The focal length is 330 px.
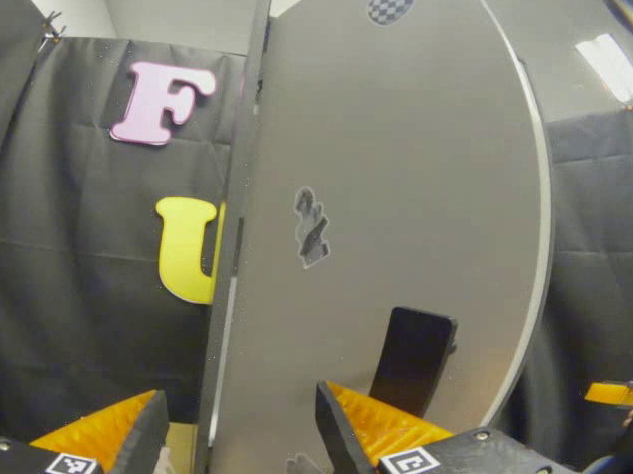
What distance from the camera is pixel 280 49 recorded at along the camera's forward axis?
30.4cm

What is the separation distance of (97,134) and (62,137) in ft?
0.370

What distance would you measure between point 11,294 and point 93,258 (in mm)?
288

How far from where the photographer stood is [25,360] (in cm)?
56.2

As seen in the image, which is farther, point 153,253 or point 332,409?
point 153,253

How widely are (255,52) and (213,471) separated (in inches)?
23.49

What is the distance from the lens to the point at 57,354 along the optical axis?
0.629 m

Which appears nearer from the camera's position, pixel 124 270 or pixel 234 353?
pixel 234 353

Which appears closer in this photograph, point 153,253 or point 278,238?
point 278,238

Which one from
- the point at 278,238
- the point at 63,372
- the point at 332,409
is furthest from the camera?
the point at 63,372

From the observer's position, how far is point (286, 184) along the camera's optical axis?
27.4 cm

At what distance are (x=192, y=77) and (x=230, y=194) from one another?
818mm

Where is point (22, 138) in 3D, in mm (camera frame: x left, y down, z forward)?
(829, -339, 597)

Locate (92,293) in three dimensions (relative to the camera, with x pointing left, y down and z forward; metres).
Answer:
(0.601, 0.184, 0.710)

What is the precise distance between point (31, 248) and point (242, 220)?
0.749m

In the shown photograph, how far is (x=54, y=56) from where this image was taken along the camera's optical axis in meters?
0.635

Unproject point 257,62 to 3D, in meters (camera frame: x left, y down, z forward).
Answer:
(0.055, -0.229, 0.316)

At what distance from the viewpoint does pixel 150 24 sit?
5.623ft

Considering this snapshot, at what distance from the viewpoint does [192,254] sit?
2.816ft

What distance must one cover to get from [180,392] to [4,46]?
1367mm

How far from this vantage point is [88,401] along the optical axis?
66.0 cm

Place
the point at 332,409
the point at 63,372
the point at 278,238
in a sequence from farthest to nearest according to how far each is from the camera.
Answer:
the point at 63,372, the point at 278,238, the point at 332,409

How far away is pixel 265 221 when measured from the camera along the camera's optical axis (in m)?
0.290
